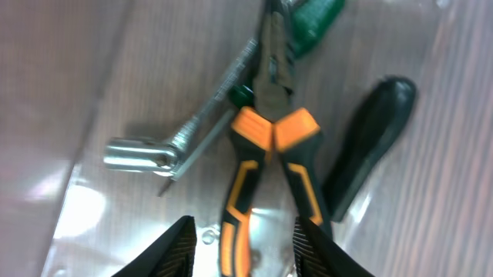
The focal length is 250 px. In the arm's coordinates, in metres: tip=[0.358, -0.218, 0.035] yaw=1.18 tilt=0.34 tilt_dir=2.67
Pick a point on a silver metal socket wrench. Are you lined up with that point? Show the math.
Silver metal socket wrench: at (149, 154)
Where the gripper would land: (244, 213)
Gap right in the image ≈ -0.047 m
Gap up in the image ≈ 0.022 m
Image right, in the arm's axes = (cos(yaw), sin(yaw)) = (cos(1.18), sin(1.18)) = (0.381, 0.925)
Image up, in the arm's axes = (-sin(yaw), cos(yaw)) = (-0.925, 0.381)
Move = gap right × image right + gap up × image up = -0.047 × (0.381, 0.925) + 0.022 × (-0.925, 0.381) = (-0.038, -0.035) m
New position = tip + move = (0.358, -0.218) + (-0.038, -0.035) = (0.320, -0.253) m
Distance to move = √((-0.038)² + (-0.035)²) = 0.052 m
Lined up (within 0.02 m)? 0.052 ≥ 0.02, so no
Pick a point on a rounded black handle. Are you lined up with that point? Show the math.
Rounded black handle: at (370, 146)
Where the gripper would land: (244, 213)
Gap right in the image ≈ 0.061 m
Gap up in the image ≈ 0.027 m
Image right, in the arm's axes = (cos(yaw), sin(yaw)) = (cos(1.18), sin(1.18)) = (0.381, 0.925)
Image up, in the arm's axes = (-sin(yaw), cos(yaw)) = (-0.925, 0.381)
Move = gap right × image right + gap up × image up = 0.061 × (0.381, 0.925) + 0.027 × (-0.925, 0.381) = (-0.002, 0.067) m
New position = tip + move = (0.358, -0.218) + (-0.002, 0.067) = (0.356, -0.151) m
Distance to move = √((-0.002)² + 0.067²) = 0.067 m
Lined up (within 0.02 m)? 0.067 ≥ 0.02, so no
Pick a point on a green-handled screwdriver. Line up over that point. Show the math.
Green-handled screwdriver: at (315, 15)
Where the gripper would land: (244, 213)
Gap right in the image ≈ 0.033 m
Gap up in the image ≈ 0.089 m
Image right, in the arm's axes = (cos(yaw), sin(yaw)) = (cos(1.18), sin(1.18)) = (0.381, 0.925)
Image up, in the arm's axes = (-sin(yaw), cos(yaw)) = (-0.925, 0.381)
Move = gap right × image right + gap up × image up = 0.033 × (0.381, 0.925) + 0.089 × (-0.925, 0.381) = (-0.070, 0.064) m
New position = tip + move = (0.358, -0.218) + (-0.070, 0.064) = (0.288, -0.154) m
Distance to move = √((-0.070)² + 0.064²) = 0.095 m
Already lined up (within 0.02 m)? 0.095 ≥ 0.02, so no
